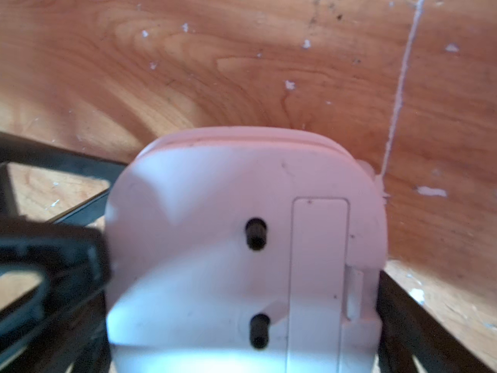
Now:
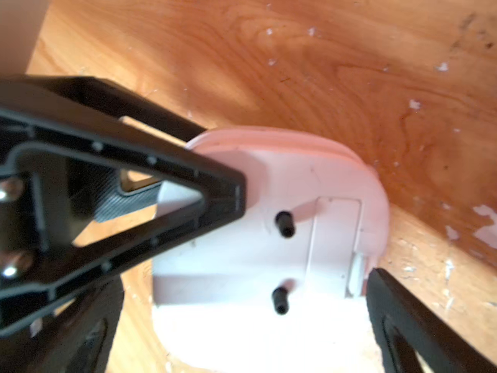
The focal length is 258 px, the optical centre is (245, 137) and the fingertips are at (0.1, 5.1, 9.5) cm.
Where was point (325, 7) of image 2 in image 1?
[194, 0]
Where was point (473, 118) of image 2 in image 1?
[339, 88]
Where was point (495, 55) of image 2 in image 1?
[345, 26]
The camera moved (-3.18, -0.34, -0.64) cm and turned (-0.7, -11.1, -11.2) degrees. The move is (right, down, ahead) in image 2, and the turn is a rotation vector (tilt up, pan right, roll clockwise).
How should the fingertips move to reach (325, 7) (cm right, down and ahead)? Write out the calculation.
In image 1: (194, 0)
Lens distortion: small
Corrected for the turn = (194, 0) rotated by (0.7, 11.1, 11.2) degrees = (272, -5)
Shift in x = 272 − 325 = -53 px
Pixels from centre = 272 − 245 = 27 px
Depth = (focal length × move right − pixels from centre × move ahead) ÷ shift = (258 × (-3.18) − 27 × (-0.64)) ÷ (-53) = (-820.44 − (-17.28)) ÷ (-53) = -803.16 ÷ (-53) = 15.2 cm
Right of the camera ≈ 4.7 cm
Down from the camera ≈ -7.2 cm
From the fingertips = (right, down, depth) − fingertips = (4.7, -7.2, 15.2) − (0.1, 5.1, 9.5) = (4.6, -12.3, 5.7) cm
Would closing now pinch that exact spot? no
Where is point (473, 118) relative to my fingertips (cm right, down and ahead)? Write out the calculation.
In image 1: (339, 88)
Lens distortion: small
Corrected for the turn = (339, 88) rotated by (0.7, 11.1, 11.2) degrees = (410, 106)
Shift in x = 410 − 473 = -63 px
Pixels from centre = 410 − 245 = 165 px
Depth = (focal length × move right − pixels from centre × move ahead) ÷ shift = (258 × (-3.18) − 165 × (-0.64)) ÷ (-63) = (-820.44 − (-105.6)) ÷ (-63) = -714.84 ÷ (-63) = 11.3 cm
Right of the camera = (x − centre x) × depth ÷ focal length = (473 − 245) × 11.3 ÷ 258 = 10.0 cm
Down from the camera = (y − centre y) × depth ÷ focal length = (118 − 137) × 11.3 ÷ 258 = -0.8 cm
From the fingertips = (right, down, depth) − fingertips = (10.0, -0.8, 11.3) − (0.1, 5.1, 9.5) = (9.9, -5.9, 1.8) cm
Would closing now pinch that exact spot? no
